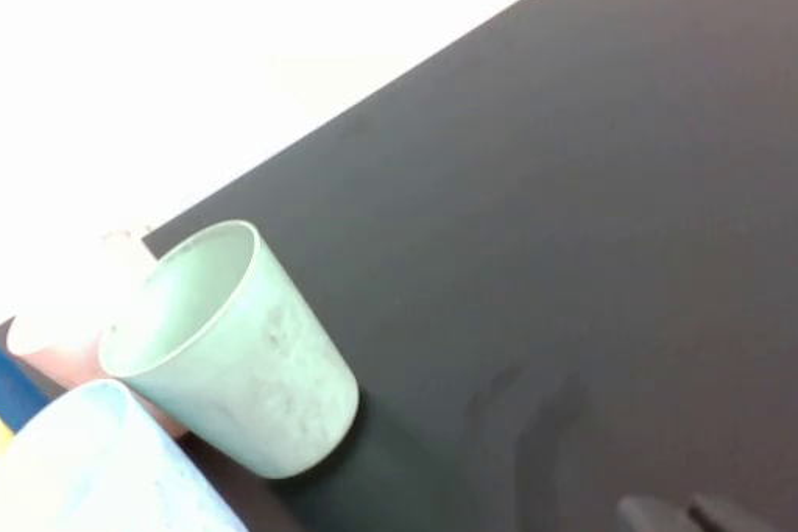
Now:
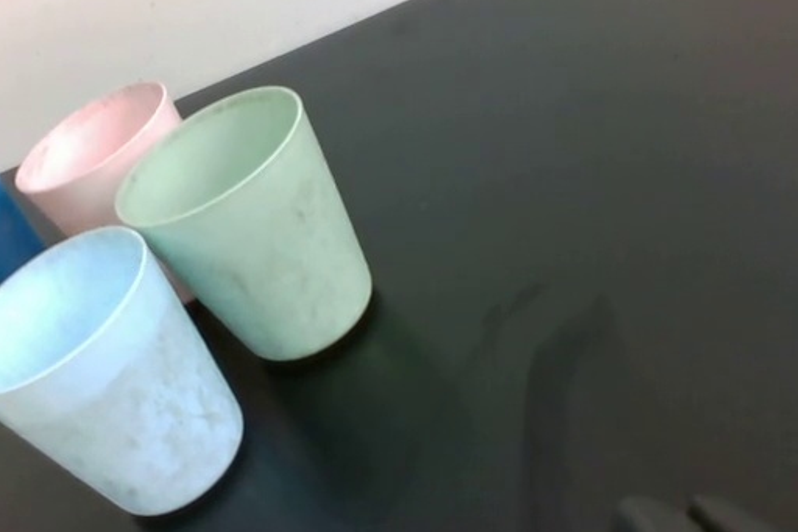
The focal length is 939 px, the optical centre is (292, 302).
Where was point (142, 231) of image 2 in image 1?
[126, 381]
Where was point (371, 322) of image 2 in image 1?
[364, 424]
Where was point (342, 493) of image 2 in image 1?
out of view
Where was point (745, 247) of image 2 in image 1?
[699, 305]
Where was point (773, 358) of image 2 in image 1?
[741, 413]
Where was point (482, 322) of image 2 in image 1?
[465, 414]
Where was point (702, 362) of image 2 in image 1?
[675, 427]
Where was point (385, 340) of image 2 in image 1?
[377, 445]
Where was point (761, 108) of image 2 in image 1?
[695, 165]
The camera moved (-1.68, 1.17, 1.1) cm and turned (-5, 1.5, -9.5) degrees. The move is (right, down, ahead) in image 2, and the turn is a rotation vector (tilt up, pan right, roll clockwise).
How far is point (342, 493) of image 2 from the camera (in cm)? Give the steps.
In image 1: out of view, so can't triangulate
Depth by eye ≈ 28.3 cm
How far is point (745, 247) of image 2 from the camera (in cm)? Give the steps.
In image 1: (699, 305)
Lens distortion: small
With the camera's turn undone = (699, 305) rotated by (5, -1.5, 9.5) degrees = (671, 288)
Disparity in x = 671 - 745 = -74 px
Pixels from centre = 671 - 292 = 379 px
Depth = (focal length · move right - pixels from centre · move ahead) / disparity = (939 · (-1.68) - 379 · 1.1) / (-74) = (-1577.52 - 416.9) / (-74) = -1994.42 / (-74) = 27.0 cm
